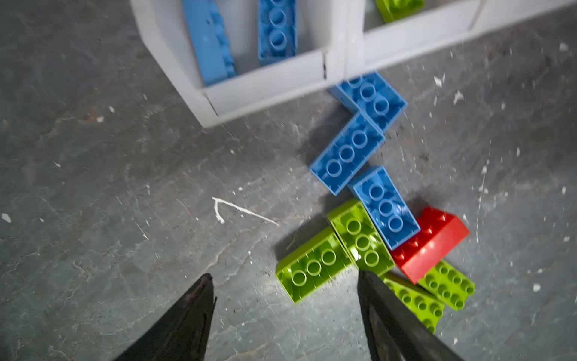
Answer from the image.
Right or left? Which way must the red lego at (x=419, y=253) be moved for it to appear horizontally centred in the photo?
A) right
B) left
B)
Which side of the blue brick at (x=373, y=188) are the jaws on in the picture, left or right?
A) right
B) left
B)
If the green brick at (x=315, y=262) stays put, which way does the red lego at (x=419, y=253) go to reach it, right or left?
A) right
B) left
B)
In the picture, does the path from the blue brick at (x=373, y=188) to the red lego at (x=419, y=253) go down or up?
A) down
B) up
A)
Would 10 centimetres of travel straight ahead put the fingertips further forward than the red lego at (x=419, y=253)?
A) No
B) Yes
B)
